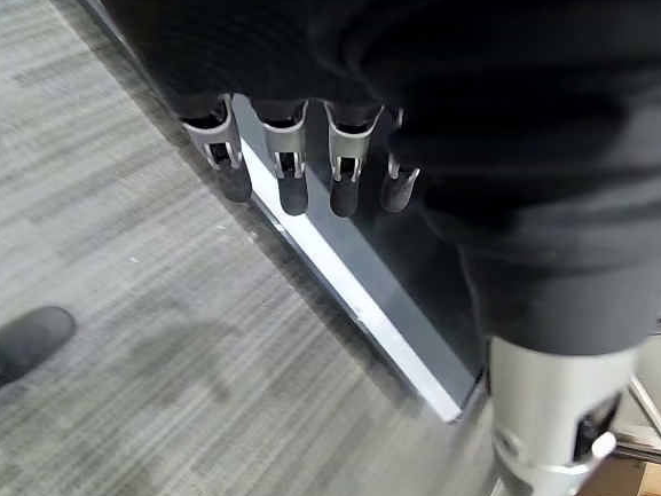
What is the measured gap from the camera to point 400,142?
64 mm

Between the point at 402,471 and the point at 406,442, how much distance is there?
0.155 feet

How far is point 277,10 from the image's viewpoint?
6.1 cm

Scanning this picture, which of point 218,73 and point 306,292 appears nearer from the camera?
point 218,73

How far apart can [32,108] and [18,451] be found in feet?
1.49

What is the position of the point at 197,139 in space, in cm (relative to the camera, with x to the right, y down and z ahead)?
(-4.6, -3.8, 12.9)

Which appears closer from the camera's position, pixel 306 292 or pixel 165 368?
pixel 165 368

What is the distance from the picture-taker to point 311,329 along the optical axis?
0.60 meters

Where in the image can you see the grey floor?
(117, 254)

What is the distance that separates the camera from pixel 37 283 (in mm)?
473

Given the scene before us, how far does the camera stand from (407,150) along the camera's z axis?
0.208 feet

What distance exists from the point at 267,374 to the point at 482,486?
0.52m

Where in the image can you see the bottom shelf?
[347, 284]

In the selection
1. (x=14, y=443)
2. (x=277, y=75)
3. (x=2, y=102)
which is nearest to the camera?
(x=277, y=75)

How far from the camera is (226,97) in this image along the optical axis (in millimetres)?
112

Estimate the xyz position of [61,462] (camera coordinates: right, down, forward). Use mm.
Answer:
(-333, 266, 443)

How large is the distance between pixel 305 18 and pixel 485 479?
0.89 metres

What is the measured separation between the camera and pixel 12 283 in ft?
1.52

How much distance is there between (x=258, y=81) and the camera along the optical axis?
0.08 metres
